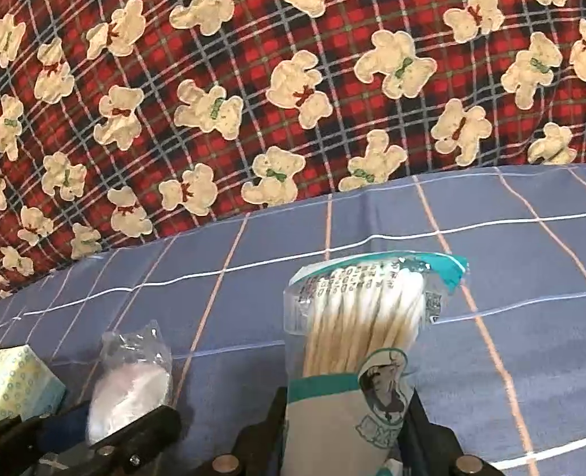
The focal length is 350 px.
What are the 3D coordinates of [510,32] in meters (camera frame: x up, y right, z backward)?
(0.220, 0.198, -0.253)

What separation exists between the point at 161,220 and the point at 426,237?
0.998 ft

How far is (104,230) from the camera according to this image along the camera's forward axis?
409 mm

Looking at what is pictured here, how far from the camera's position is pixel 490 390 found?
12.9 centimetres

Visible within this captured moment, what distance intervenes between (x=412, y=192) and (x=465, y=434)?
24.0 centimetres

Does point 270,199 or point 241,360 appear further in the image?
point 270,199

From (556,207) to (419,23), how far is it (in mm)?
208

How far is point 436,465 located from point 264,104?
332 millimetres

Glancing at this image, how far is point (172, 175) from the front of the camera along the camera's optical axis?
37.2 cm

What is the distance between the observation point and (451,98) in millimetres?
301

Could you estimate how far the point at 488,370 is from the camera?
139 mm

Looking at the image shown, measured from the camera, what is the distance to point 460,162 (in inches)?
13.25

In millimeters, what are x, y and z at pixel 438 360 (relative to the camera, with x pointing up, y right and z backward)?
(-59, 72, -154)

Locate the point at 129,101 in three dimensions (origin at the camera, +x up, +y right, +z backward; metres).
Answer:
(0.149, -0.173, -0.319)

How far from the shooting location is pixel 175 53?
0.971ft

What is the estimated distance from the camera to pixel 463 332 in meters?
0.16

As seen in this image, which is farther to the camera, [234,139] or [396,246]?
[234,139]

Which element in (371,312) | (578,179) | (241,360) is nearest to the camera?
(371,312)

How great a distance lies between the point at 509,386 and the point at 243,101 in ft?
1.06

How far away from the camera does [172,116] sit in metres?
0.33

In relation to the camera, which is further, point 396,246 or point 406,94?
point 406,94

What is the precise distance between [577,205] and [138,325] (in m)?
0.39

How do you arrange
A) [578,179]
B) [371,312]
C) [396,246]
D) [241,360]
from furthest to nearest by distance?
1. [578,179]
2. [396,246]
3. [241,360]
4. [371,312]
